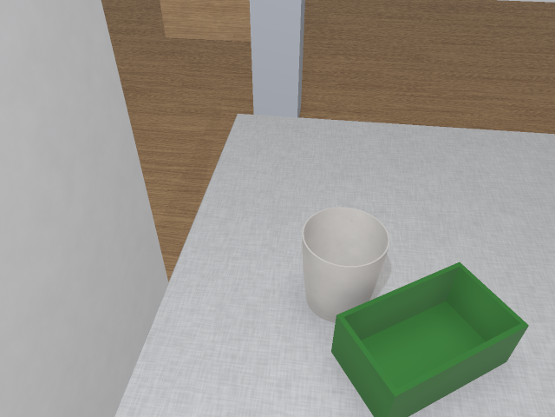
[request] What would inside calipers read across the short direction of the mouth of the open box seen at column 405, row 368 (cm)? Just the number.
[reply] 9
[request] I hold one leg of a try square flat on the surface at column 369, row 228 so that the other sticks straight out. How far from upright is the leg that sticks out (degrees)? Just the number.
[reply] 87
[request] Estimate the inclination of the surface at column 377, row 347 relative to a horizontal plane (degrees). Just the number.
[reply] 0
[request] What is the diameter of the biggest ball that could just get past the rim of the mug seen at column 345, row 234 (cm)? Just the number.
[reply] 10
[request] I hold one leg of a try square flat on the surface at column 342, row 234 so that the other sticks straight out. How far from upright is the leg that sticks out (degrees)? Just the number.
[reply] 86
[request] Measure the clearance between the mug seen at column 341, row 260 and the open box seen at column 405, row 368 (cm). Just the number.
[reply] 2
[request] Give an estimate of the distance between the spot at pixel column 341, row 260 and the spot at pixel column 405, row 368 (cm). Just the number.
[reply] 16
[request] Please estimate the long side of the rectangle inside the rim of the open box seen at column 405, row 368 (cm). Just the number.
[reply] 16
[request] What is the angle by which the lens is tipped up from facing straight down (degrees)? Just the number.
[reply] 50
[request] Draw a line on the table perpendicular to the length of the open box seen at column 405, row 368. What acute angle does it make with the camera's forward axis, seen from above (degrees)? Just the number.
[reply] 26
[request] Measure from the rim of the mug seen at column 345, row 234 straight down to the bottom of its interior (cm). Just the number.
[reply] 11
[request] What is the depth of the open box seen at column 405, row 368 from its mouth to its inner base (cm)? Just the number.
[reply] 6
